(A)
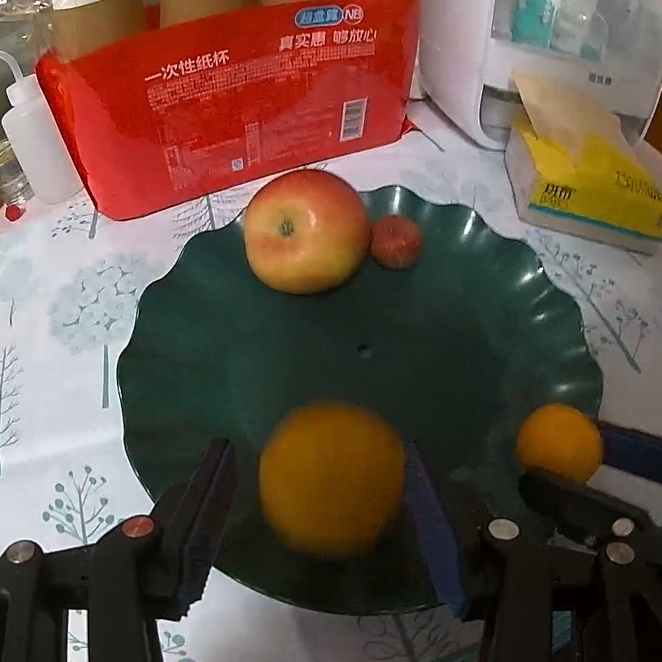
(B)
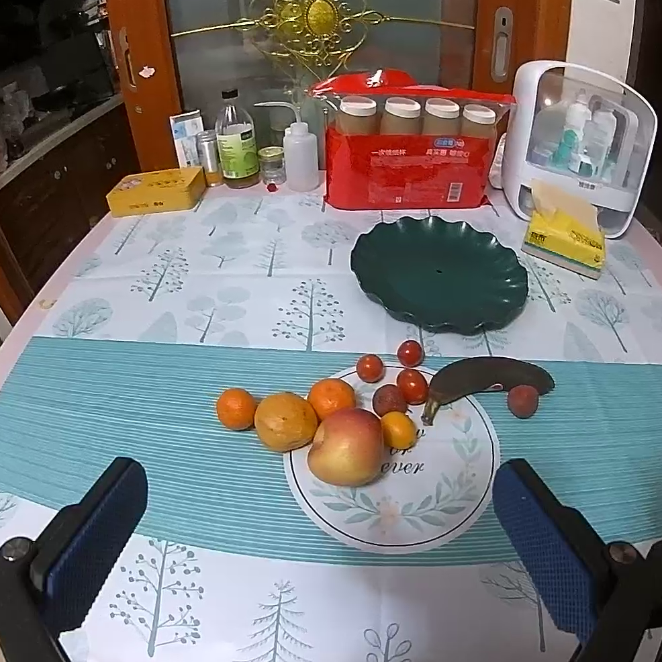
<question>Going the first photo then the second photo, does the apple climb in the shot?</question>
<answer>no</answer>
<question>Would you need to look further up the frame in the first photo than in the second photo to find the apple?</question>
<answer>yes</answer>
